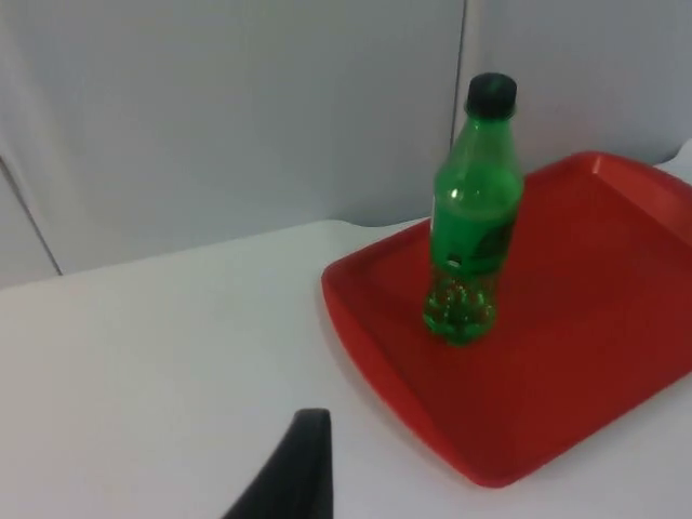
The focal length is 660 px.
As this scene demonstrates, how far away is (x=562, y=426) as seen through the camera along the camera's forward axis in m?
0.512

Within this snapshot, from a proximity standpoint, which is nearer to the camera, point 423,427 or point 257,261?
point 423,427

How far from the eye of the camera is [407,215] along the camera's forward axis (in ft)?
2.336

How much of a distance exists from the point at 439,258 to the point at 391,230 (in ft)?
0.571

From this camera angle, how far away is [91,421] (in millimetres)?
530

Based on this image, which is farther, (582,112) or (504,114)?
(582,112)

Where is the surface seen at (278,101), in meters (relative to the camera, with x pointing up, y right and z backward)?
(0.144, -0.061, -0.562)

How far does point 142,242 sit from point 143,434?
0.635ft

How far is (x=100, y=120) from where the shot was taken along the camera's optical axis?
0.528 m

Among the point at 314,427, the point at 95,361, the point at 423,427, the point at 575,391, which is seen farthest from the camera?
the point at 95,361

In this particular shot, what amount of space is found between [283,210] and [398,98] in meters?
0.156

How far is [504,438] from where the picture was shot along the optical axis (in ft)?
1.661

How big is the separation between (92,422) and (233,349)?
0.123 metres

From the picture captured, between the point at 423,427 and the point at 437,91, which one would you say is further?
the point at 437,91

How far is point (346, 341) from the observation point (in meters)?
0.548

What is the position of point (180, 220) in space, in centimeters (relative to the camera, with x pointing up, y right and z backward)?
(4.8, -16.0, -62.6)

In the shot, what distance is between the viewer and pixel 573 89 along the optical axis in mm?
650

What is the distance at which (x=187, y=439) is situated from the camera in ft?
1.696

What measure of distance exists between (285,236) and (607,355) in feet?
1.046

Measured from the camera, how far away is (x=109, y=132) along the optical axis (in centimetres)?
53.8

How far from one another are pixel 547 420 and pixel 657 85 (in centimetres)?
38.1

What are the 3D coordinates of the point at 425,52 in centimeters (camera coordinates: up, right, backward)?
(18.7, 6.4, -56.9)

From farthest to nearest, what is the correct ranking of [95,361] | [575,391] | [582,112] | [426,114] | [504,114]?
[582,112], [426,114], [95,361], [575,391], [504,114]
